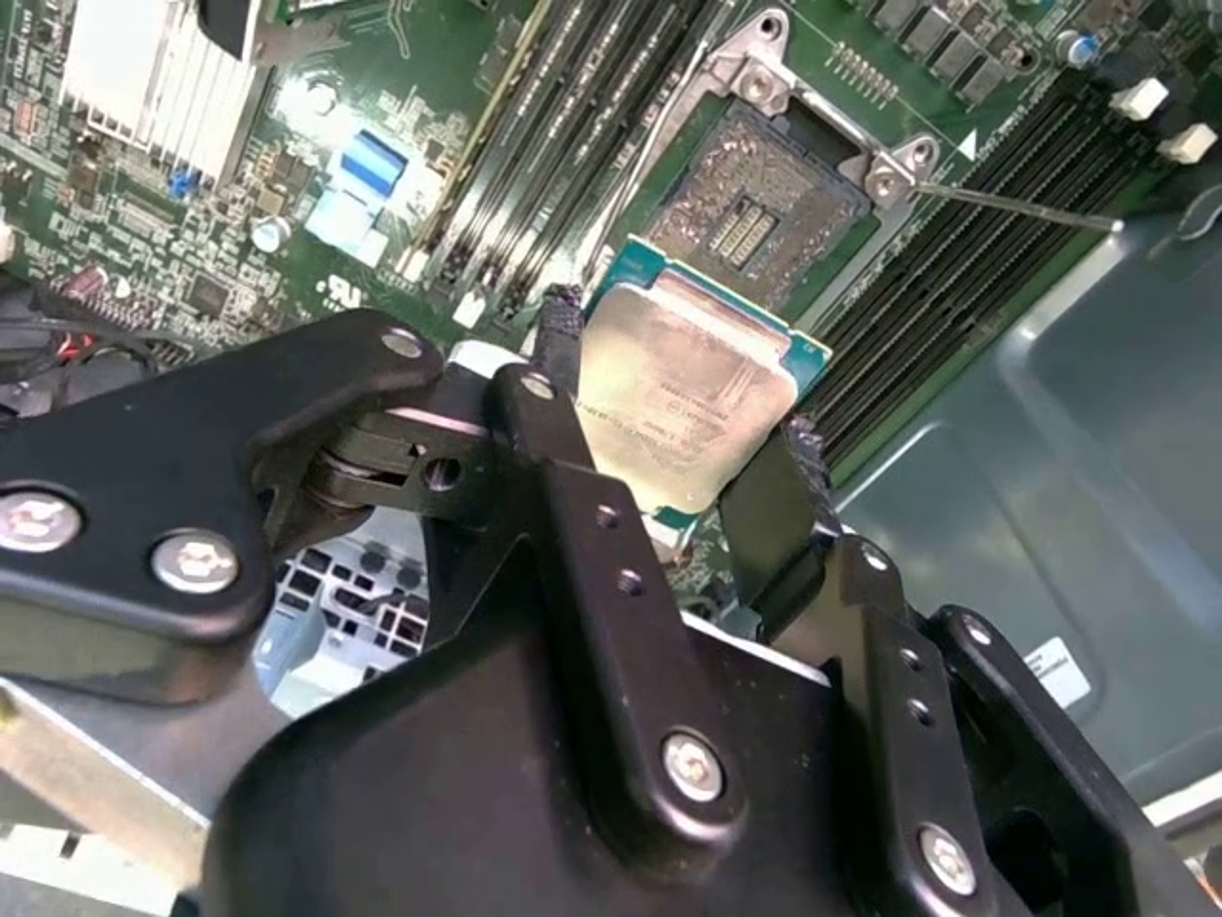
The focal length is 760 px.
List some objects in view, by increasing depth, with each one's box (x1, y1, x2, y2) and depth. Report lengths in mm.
1. metal CPU socket: [579, 241, 829, 516], 143 mm
2. silver heat sink: [61, 0, 258, 181], 201 mm
3. green motherboard: [0, 0, 1222, 464], 220 mm
4. metal CPU socket: [647, 103, 871, 311], 222 mm

